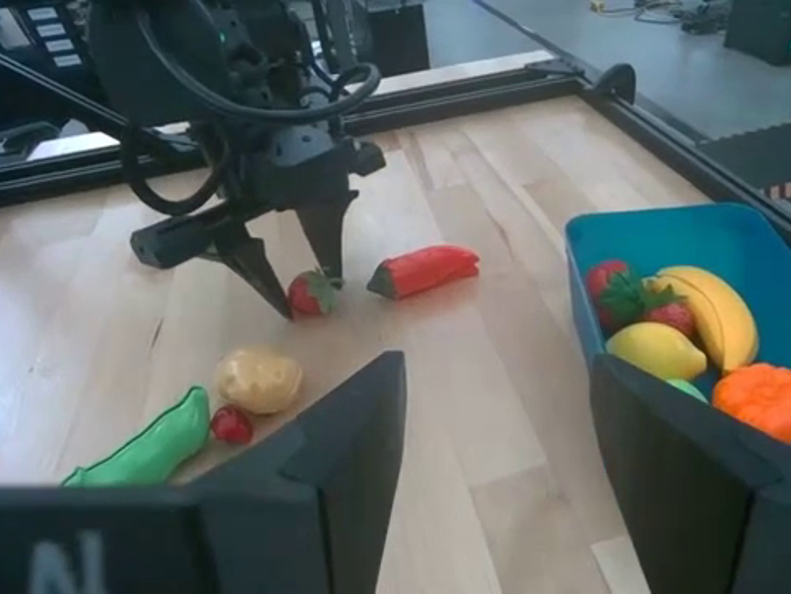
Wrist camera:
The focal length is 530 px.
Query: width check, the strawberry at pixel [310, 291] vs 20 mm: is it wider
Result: yes
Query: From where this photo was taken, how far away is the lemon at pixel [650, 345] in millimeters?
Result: approximately 302 mm
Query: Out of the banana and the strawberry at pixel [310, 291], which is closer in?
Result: the banana
